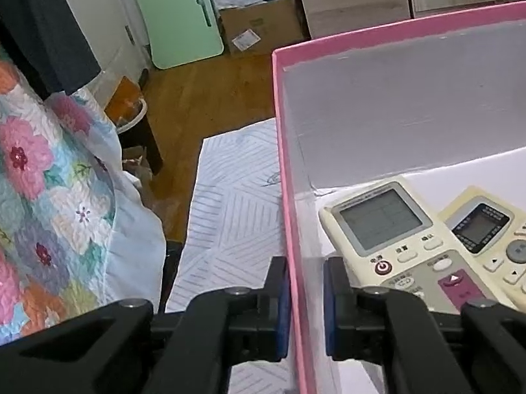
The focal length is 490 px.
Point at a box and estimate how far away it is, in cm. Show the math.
Location: (261, 28)
Edges: (257, 4), (269, 53)
Apparent size = √((269 - 257)² + (53 - 4)²) = 50 px
Real size ≈ 23.2 cm
Depth = focal length × real size / apparent size = 490 × 23.2 / 50 = 227.4 cm
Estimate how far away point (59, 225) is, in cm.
89.7
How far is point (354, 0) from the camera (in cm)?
192.2
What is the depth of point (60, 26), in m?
0.700
